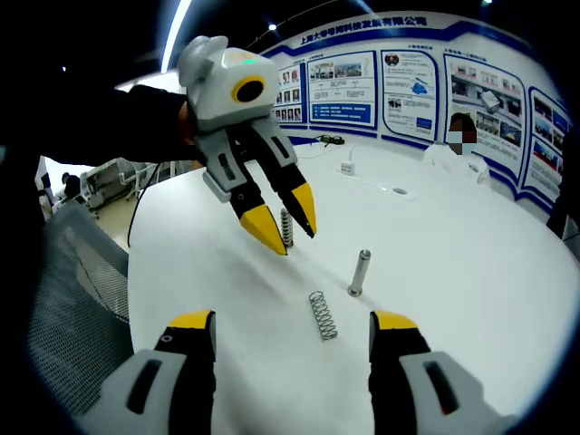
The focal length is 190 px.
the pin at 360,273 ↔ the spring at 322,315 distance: 56 mm.
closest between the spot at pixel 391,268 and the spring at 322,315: The spring at 322,315.
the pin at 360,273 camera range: 175 mm.
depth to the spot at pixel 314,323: 168 mm.
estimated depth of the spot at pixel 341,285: 207 mm.
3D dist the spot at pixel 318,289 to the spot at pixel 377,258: 97 mm.
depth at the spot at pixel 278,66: 2611 mm.
